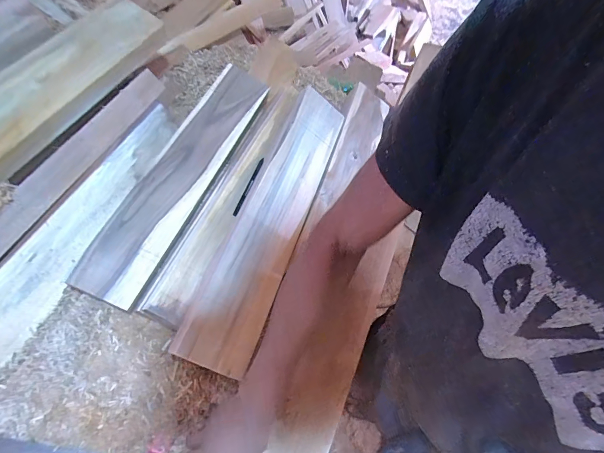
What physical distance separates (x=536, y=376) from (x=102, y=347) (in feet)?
1.956

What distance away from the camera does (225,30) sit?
993 millimetres

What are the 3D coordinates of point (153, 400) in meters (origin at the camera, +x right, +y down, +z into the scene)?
(-0.235, 0.275, 0.536)

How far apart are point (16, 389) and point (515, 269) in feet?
2.168

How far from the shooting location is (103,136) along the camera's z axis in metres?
0.644

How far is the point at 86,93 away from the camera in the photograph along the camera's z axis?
2.021 feet

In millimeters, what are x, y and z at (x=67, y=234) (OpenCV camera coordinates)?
(-425, 14, 613)

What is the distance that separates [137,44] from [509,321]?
761mm

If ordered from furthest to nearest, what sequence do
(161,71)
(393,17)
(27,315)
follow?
1. (393,17)
2. (161,71)
3. (27,315)

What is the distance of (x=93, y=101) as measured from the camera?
2.065 feet

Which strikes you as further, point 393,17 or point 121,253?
point 393,17

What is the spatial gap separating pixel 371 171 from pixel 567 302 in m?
0.219

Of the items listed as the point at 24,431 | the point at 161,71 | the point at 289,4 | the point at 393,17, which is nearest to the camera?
the point at 24,431

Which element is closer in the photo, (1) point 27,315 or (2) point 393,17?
(1) point 27,315

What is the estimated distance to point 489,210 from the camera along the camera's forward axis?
23.8 cm

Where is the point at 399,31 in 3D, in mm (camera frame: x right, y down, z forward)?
(675, -1348, 2336)

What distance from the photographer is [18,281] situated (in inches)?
22.10

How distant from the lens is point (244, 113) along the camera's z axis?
0.753 meters

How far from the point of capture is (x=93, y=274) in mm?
546

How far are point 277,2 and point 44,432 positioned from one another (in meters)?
1.308

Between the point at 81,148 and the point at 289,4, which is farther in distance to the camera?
the point at 289,4

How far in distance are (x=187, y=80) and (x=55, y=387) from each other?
28.37 inches

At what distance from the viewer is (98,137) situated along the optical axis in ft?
2.094
